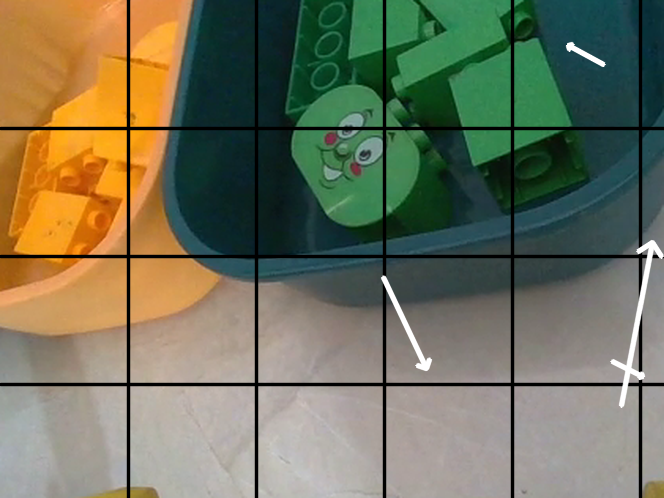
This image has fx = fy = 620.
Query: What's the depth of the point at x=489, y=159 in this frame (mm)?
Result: 188
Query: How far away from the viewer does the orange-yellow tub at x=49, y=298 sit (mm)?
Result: 231
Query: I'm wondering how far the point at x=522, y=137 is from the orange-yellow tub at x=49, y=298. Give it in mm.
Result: 173
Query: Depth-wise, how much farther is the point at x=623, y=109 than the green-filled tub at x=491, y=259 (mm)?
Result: 44
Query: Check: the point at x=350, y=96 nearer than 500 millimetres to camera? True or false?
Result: True
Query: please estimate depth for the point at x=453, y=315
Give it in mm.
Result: 211
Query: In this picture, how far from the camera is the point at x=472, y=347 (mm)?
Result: 203
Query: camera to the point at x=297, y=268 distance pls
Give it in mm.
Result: 169
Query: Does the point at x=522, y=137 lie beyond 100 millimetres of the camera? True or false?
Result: True
